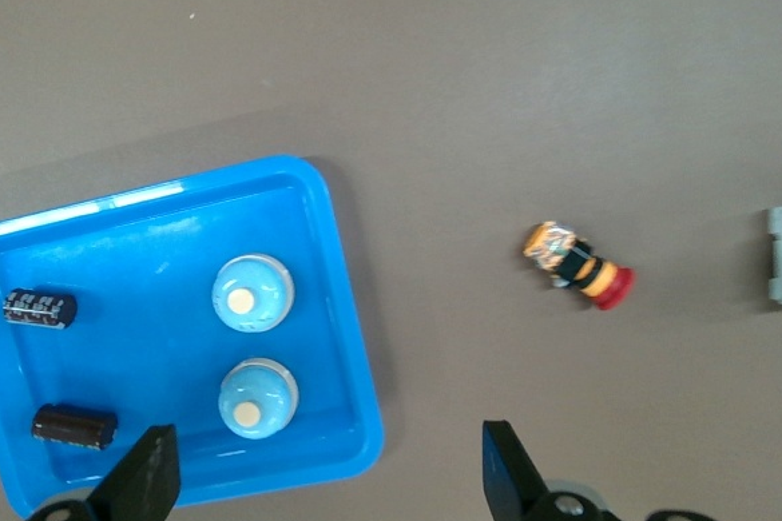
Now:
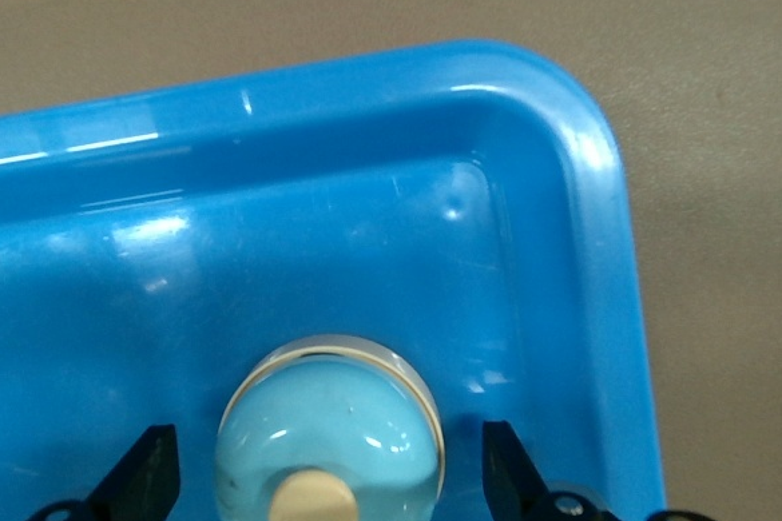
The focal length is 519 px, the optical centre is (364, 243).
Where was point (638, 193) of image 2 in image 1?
[353, 194]
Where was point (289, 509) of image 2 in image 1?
[232, 298]
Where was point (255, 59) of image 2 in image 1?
[215, 156]
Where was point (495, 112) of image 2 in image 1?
[288, 176]
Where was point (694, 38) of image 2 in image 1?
[367, 138]
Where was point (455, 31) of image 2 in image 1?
[284, 141]
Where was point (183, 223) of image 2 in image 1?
[195, 217]
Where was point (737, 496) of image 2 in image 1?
[398, 299]
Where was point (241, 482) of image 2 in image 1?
[219, 295]
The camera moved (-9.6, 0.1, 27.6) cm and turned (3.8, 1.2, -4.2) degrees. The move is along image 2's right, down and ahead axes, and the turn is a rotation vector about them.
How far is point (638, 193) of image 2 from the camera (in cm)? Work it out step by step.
Match in image 1: (353, 194)
Lens distortion: small
Without the rotation = (353, 194) rotated by (-3.8, -1.2, 4.2) degrees = (345, 227)
Parallax in x = 345 - 638 = -293 px
Pixels from centre = 345 - 364 = -19 px
Depth = (focal length * move right - pixels from centre * move ahead) / parallax = (519 * (-9.6) - (-19) * 27.6) / (-293) = (-4982.4 - (-524.4)) / (-293) = -4458 / (-293) = 15.2 cm
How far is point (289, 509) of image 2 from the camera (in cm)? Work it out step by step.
Match in image 1: (232, 298)
Lens distortion: small
Without the rotation = (232, 298) rotated by (-3.8, -1.2, 4.2) degrees = (214, 323)
Parallax in y = 323 - 509 = -186 px
Pixels from centre = 323 - 243 = 80 px
Depth = (focal length * move down - pixels from centre * move ahead) / parallax = (519 * 0.1 - 80 * 27.6) / (-186) = (51.9 - 2208) / (-186) = -2156.1 / (-186) = 11.6 cm
